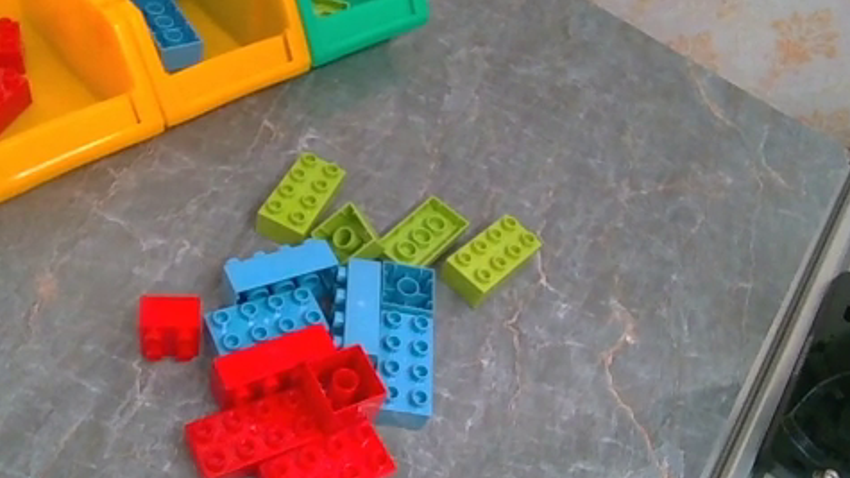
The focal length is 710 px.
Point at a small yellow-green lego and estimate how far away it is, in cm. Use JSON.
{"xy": [505, 246], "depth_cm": 45.1}
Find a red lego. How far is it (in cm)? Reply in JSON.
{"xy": [170, 317], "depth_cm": 36.8}
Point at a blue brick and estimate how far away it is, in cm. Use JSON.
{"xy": [238, 326], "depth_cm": 38.5}
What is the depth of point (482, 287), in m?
0.431
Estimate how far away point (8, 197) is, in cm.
39.8
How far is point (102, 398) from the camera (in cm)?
37.1
